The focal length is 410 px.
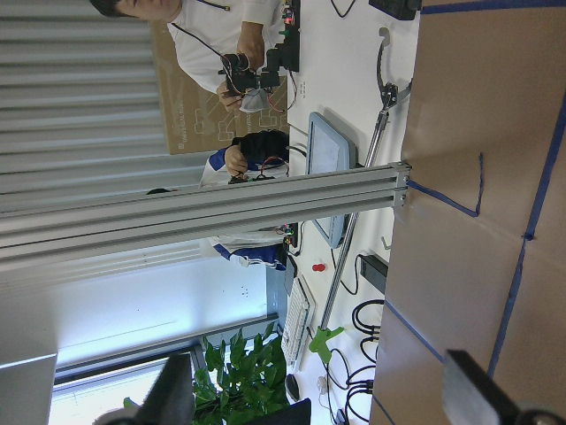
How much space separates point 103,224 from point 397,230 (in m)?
0.448

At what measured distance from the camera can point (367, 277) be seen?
895mm

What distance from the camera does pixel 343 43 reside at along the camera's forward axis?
0.901 metres

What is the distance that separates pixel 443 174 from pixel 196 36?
1.140 meters

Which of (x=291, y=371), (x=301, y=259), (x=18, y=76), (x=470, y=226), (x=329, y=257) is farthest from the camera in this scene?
(x=18, y=76)

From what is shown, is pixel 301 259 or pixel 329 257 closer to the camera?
pixel 329 257

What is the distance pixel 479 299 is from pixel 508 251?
0.284 ft

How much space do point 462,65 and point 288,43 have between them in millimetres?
705

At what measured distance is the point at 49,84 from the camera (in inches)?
114.54

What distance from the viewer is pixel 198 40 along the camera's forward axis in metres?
1.421

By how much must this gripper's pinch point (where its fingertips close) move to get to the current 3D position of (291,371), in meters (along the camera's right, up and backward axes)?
(0.014, -0.564, -1.450)

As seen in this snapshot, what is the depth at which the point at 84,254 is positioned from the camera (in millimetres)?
493

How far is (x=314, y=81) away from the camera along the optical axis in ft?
3.498

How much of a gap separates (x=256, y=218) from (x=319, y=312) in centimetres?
77.8

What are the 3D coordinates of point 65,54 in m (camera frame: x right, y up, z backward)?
(-1.539, 1.107, -2.869)

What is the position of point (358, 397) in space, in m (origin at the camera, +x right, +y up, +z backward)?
(0.178, -0.447, -0.992)

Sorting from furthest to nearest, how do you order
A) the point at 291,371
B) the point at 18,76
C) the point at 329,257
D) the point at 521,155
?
the point at 18,76 → the point at 291,371 → the point at 329,257 → the point at 521,155

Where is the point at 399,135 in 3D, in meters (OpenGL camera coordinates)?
(0.212, 0.142, -0.762)

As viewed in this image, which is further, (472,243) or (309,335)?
(309,335)

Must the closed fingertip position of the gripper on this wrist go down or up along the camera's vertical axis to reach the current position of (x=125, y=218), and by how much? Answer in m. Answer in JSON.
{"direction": "up", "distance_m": 0.051}

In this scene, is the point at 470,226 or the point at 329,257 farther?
the point at 329,257

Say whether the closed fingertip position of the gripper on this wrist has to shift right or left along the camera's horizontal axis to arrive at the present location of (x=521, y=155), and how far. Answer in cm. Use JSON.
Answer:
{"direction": "right", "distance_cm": 24.6}

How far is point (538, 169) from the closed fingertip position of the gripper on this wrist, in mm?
387

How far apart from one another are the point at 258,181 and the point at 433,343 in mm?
373

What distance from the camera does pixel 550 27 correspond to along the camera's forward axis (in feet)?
1.300

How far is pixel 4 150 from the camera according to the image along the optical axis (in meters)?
2.972

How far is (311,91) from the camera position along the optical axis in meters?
1.086
